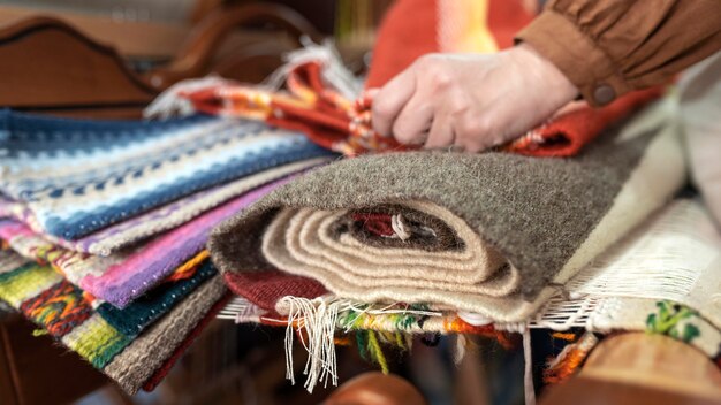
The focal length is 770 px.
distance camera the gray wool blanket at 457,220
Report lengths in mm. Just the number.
491

